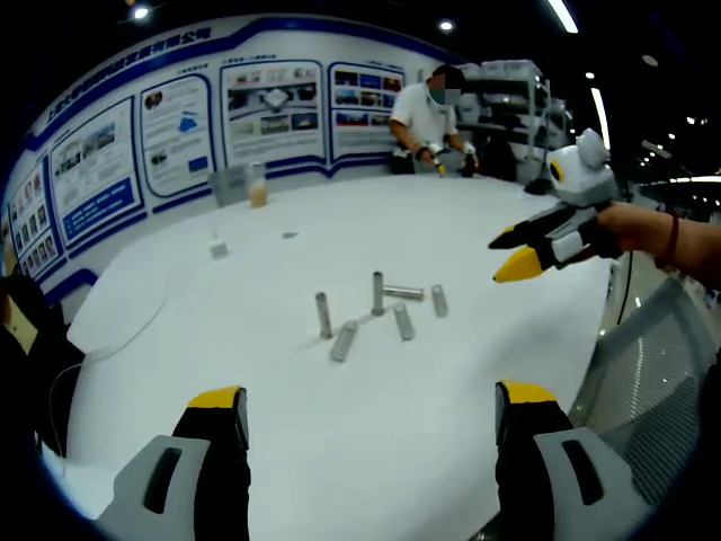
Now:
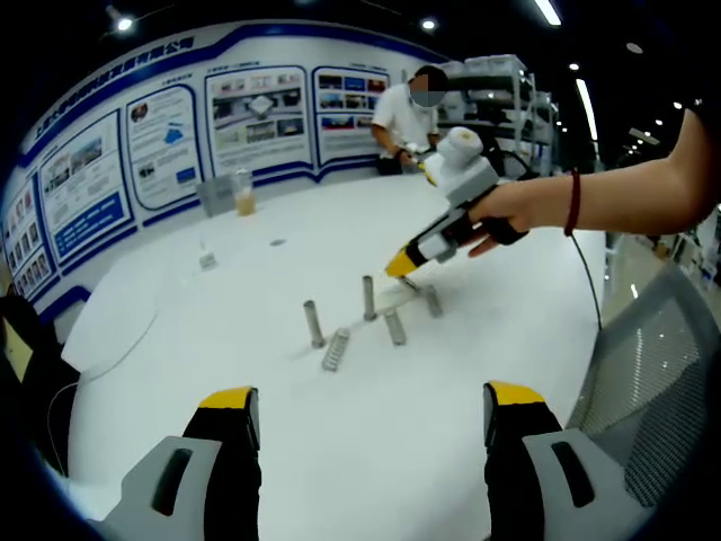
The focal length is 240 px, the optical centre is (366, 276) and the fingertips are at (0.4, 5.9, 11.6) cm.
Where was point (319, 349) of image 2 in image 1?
[327, 341]
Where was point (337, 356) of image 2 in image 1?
[345, 347]
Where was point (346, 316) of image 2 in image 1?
[355, 309]
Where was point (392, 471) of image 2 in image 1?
[396, 462]
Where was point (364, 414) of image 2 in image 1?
[369, 404]
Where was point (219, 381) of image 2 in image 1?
[224, 369]
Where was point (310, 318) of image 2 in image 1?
[321, 309]
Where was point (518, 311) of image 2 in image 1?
[523, 314]
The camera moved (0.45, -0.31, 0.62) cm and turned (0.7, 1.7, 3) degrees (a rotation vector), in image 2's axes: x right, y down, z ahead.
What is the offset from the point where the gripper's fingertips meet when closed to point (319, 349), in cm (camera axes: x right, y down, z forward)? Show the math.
Match in image 1: (327, 341)
Lens distortion: small
With the camera's turn undone = (327, 341) rotated by (-0.7, -1.7, -3) degrees = (323, 347)
Disparity in x = 323 − 319 = 4 px, too small to triangulate
Estimated depth ≈ 25.5 cm
Right of the camera ≈ -5.2 cm
Down from the camera ≈ 8.2 cm
Offset = (right, down, depth) − fingertips = (-5.2, 8.2, 25.5) − (0.4, 5.9, 11.6) = (-5.6, 2.3, 13.9) cm
Would closing now pinch that exact spot? no
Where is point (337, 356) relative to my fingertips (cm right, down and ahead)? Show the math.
Match in image 1: (345, 347)
Lens distortion: small
With the camera's turn undone = (345, 347) rotated by (-0.7, -1.7, -3) degrees = (342, 352)
Disparity in x = 342 − 337 = 5 px, too small to triangulate
Estimated depth ≈ 24.3 cm
Right of the camera ≈ -3.0 cm
Down from the camera ≈ 8.4 cm
Offset = (right, down, depth) − fingertips = (-3.0, 8.4, 24.3) − (0.4, 5.9, 11.6) = (-3.4, 2.5, 12.7) cm
Would closing now pinch that exact spot? no
